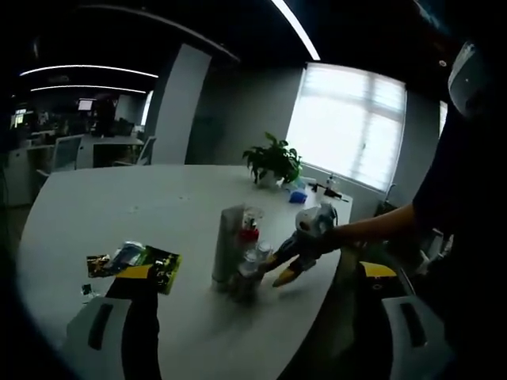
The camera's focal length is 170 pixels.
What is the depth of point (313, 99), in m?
2.293
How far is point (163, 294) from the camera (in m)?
0.229
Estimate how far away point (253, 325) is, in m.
0.221
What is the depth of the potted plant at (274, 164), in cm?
115.5
